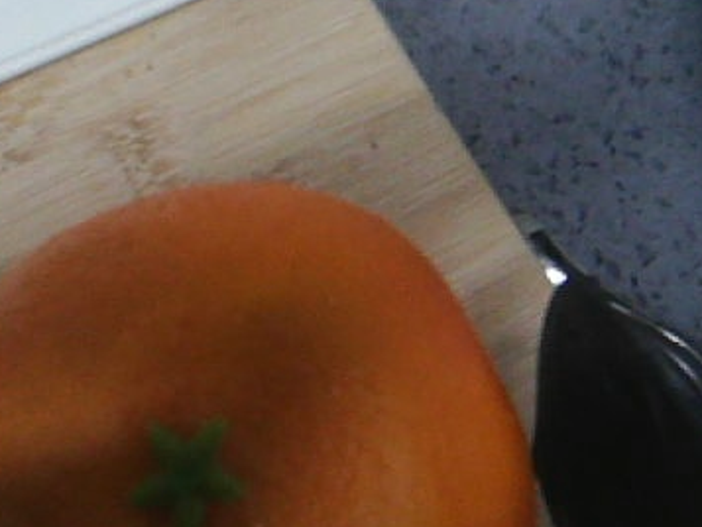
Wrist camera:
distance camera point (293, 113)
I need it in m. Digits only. 0.164
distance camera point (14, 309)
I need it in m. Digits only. 0.102
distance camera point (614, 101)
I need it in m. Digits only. 0.191
